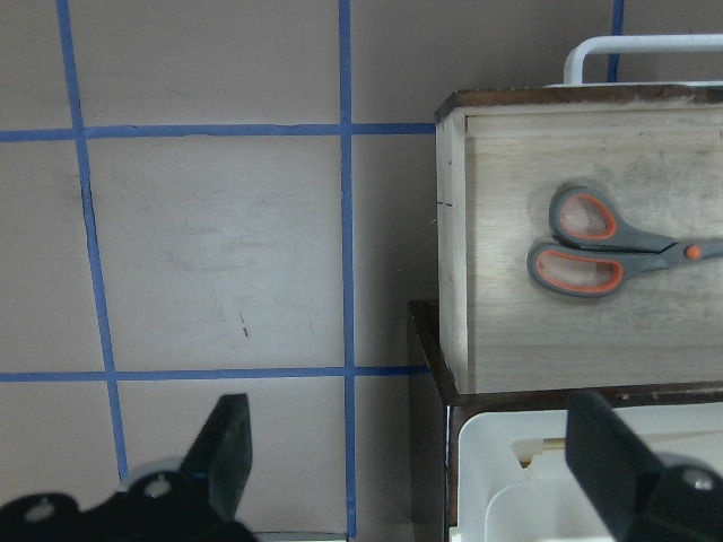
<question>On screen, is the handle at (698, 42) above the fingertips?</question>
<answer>yes</answer>
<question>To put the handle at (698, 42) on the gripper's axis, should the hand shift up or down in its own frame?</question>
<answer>up</answer>
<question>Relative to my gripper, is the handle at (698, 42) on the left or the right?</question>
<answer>right</answer>
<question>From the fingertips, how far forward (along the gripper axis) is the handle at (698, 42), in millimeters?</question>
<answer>216 millimeters</answer>
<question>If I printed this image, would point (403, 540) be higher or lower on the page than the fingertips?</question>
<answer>lower</answer>
